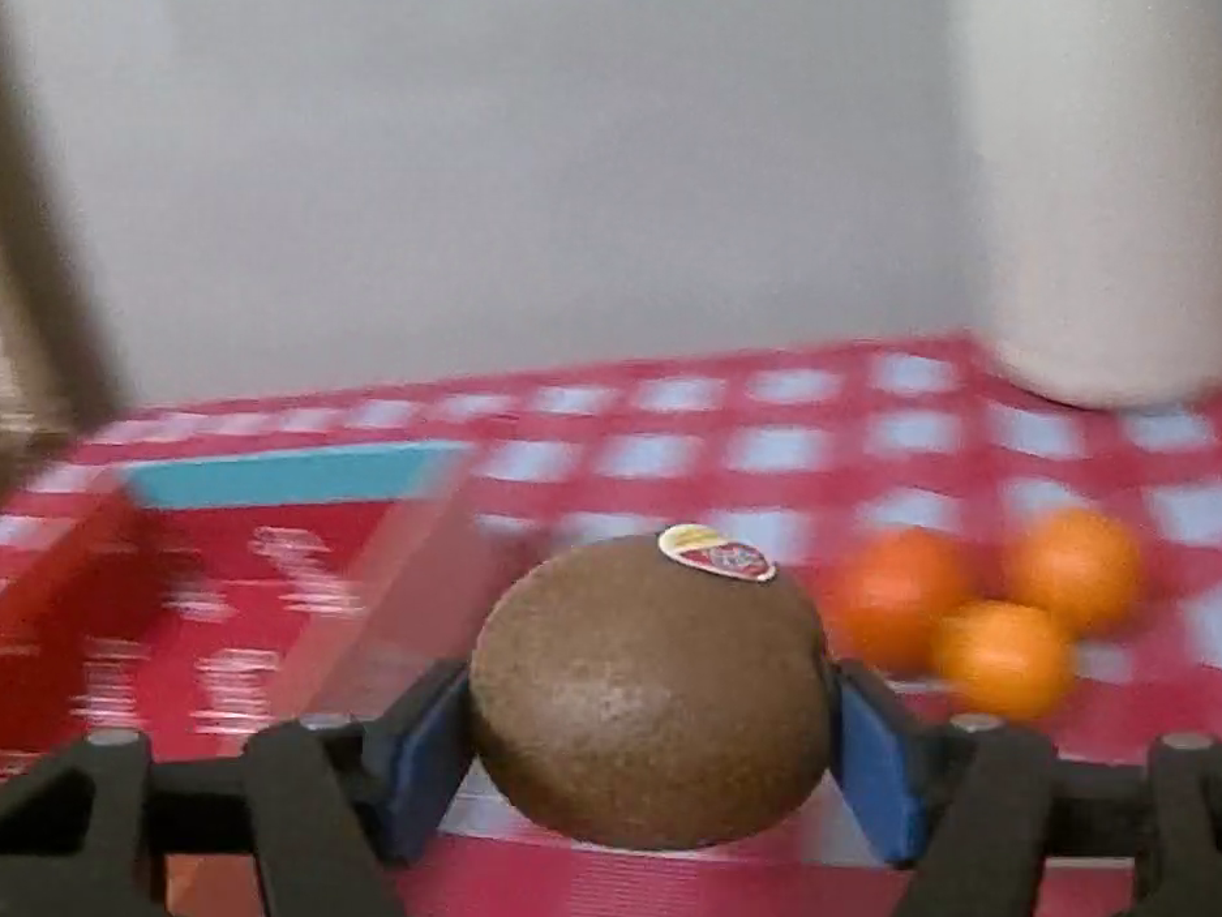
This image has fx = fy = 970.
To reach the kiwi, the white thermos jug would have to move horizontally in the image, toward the left.
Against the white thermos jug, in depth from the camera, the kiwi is closer.
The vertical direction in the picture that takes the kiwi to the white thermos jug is up.
